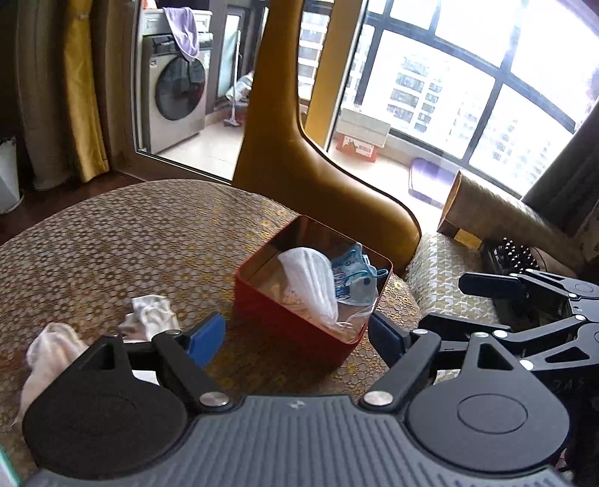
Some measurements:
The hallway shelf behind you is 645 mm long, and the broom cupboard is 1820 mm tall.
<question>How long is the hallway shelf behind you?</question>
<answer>645 mm</answer>
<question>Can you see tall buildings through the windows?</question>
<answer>Yes, several</answer>
<question>distance camera the patterned seat cushion at (x=446, y=274)
Use a full sentence.</question>
<answer>The camera is separated from the patterned seat cushion at (x=446, y=274) by 24.5 inches.</answer>
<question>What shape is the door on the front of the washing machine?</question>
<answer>Round</answer>
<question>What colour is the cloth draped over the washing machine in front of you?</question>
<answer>Light purple</answer>
